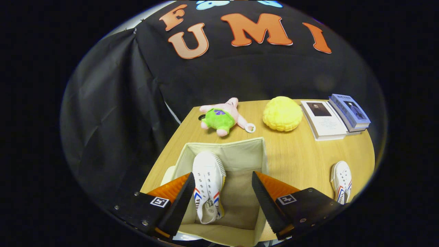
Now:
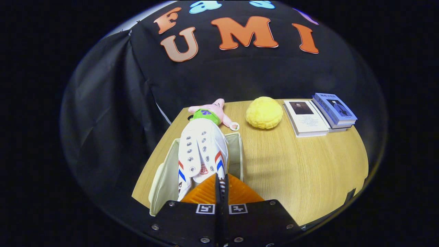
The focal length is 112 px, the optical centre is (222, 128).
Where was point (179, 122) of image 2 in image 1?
[190, 122]
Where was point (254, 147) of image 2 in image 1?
[272, 151]
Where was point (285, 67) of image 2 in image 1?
[300, 65]
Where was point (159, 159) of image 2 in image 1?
[168, 161]
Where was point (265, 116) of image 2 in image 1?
[285, 118]
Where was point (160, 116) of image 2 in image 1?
[169, 115]
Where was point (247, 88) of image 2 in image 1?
[262, 87]
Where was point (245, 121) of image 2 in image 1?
[261, 122]
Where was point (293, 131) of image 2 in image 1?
[312, 134]
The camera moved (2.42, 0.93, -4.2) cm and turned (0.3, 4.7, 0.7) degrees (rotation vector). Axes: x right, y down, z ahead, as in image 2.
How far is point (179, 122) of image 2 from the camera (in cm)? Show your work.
Same point in image 1: (190, 122)
Lens distortion: small
With the camera's turn undone = (190, 122) rotated by (-0.3, -4.7, -0.7) degrees = (180, 123)
Shift in x = 180 - 179 = 1 px, too small to triangulate
Depth by eye: about 73.0 cm
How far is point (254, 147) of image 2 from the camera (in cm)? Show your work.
Same point in image 1: (272, 151)
Lens distortion: too large to triangulate
Depth by eye: about 41.5 cm
